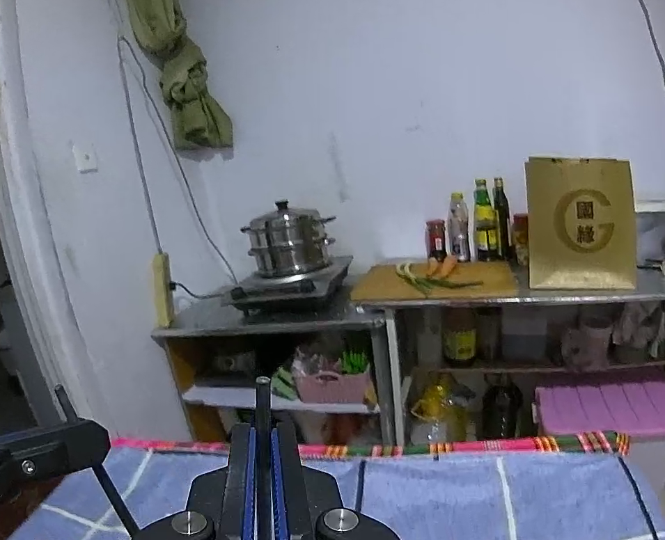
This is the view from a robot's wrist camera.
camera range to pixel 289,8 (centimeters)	139.9
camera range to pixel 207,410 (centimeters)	147.4
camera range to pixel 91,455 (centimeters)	13.7
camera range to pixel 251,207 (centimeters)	164.2
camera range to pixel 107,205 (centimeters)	115.4
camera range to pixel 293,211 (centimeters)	129.4
